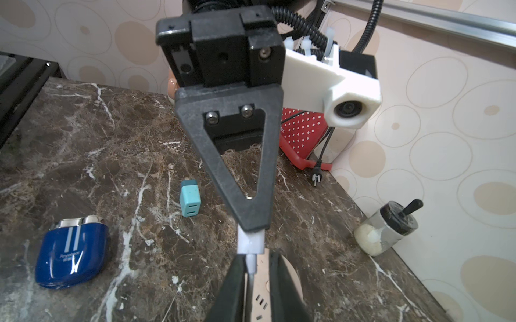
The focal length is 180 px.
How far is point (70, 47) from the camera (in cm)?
46.1
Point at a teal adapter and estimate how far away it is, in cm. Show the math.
Location: (189, 197)
Endpoints: (186, 180), (192, 215)
Apparent size = √((192 − 186)² + (215 − 180)²) = 36 px
Real size ≈ 5.7 cm
Distance from the camera = focal length × real size ÷ apparent size = 180 × 5.7 ÷ 36 = 28.5 cm
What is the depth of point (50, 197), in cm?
25.5
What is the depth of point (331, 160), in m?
0.586
